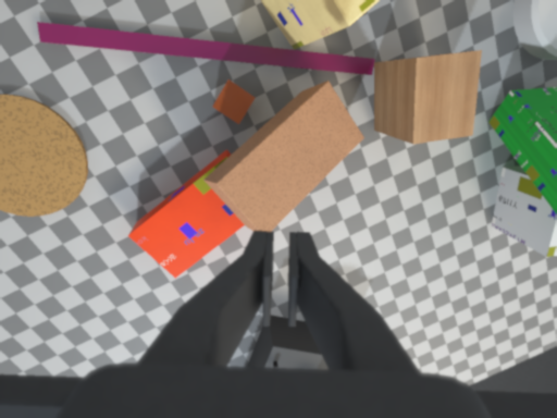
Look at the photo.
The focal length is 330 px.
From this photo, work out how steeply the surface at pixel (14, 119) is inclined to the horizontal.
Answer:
Approx. 0°
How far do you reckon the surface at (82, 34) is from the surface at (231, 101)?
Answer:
Approx. 10.6 centimeters
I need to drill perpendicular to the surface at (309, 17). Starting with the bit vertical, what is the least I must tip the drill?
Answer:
Approx. 90°
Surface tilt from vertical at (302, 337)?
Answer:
Approx. 0°
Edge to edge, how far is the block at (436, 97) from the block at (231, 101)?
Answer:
Approx. 9.6 centimeters
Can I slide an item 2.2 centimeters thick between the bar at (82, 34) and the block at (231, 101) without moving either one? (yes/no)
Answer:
No
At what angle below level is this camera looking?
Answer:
Approx. 67°
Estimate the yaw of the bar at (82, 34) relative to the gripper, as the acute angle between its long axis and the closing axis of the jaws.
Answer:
Approx. 4°
